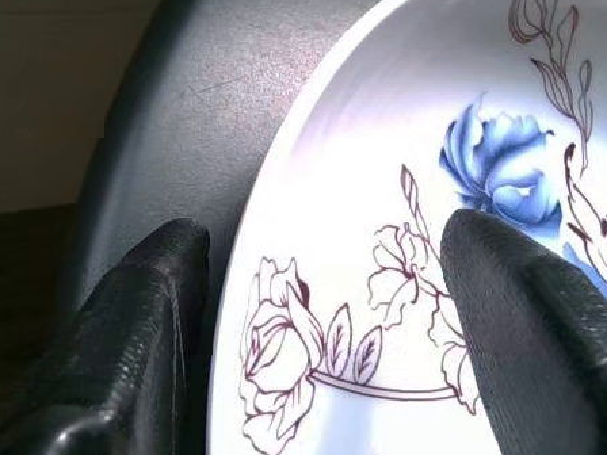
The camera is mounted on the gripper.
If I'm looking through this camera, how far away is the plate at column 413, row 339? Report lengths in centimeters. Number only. 13.0
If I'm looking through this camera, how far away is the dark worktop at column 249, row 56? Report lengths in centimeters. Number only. 13.9
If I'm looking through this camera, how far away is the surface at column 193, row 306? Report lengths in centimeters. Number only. 9.1
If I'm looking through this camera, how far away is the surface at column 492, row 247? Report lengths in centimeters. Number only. 9.0
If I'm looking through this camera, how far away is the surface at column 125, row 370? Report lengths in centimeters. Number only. 6.2
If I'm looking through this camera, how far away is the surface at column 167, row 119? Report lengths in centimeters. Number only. 12.4
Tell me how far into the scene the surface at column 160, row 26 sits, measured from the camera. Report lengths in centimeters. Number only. 13.5
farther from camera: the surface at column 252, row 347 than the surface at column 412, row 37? Nope.
